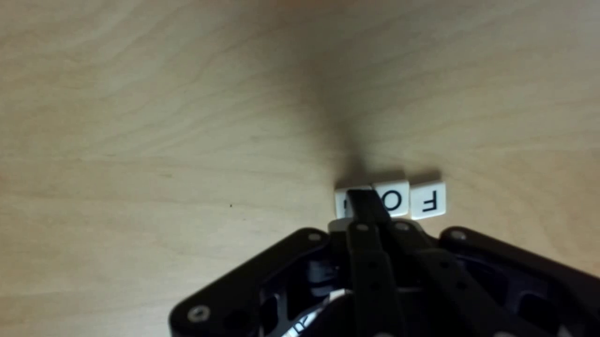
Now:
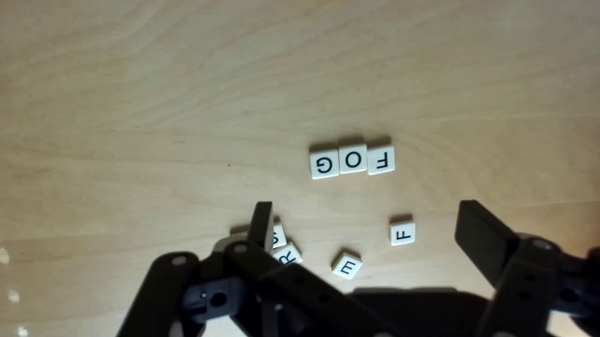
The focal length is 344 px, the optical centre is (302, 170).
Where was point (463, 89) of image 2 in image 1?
[538, 110]
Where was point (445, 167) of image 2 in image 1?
[509, 210]
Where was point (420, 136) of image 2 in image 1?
[479, 170]
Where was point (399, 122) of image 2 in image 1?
[453, 153]
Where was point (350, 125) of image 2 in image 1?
[390, 155]
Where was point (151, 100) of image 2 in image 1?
[130, 121]
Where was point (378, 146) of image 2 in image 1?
[425, 183]
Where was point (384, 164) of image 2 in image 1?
[432, 205]
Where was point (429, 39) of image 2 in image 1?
[496, 44]
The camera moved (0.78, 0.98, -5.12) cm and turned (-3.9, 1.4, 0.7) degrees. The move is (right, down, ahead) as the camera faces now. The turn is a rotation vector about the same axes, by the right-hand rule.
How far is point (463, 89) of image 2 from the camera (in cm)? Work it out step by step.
In image 1: (538, 110)
Lens distortion: small
Without the rotation = (538, 110) rotated by (3.9, -1.4, -0.7) degrees = (528, 84)
Shift in x = 528 - 463 = 65 px
Pixels from centre = 528 - 302 = 226 px
Depth = (focal length * move right - pixels from centre * move ahead) / shift = (344 * 0.78 - 226 * (-5.12)) / 65 = (268.32 - (-1157.12)) / 65 = 1425.44 / 65 = 21.9 cm
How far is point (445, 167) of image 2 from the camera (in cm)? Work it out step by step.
In image 1: (509, 210)
Lens distortion: small
Without the rotation = (509, 210) rotated by (3.9, -1.4, -0.7) degrees = (497, 184)
Shift in x = 497 - 445 = 52 px
Pixels from centre = 497 - 302 = 195 px
Depth = (focal length * move right - pixels from centre * move ahead) / shift = (344 * 0.78 - 195 * (-5.12)) / 52 = (268.32 - (-998.4)) / 52 = 1266.72 / 52 = 24.4 cm
